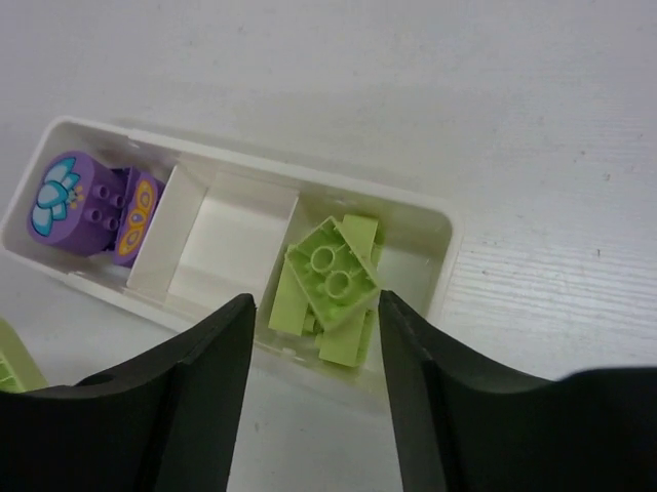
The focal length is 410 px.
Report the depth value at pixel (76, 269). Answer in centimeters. About 26.7 centimeters
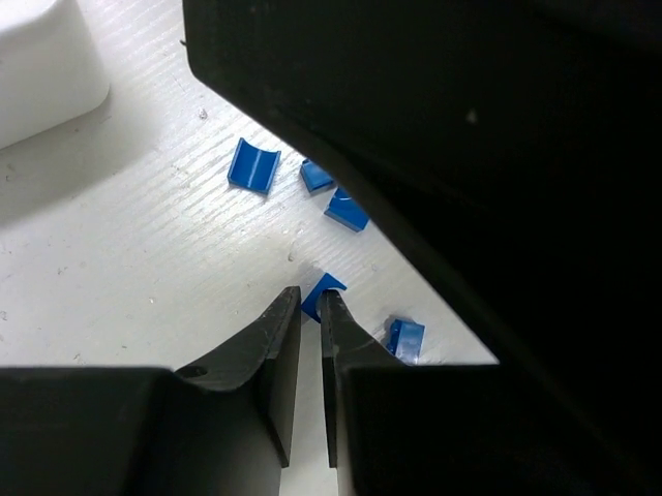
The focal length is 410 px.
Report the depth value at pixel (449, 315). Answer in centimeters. About 16.6 centimeters
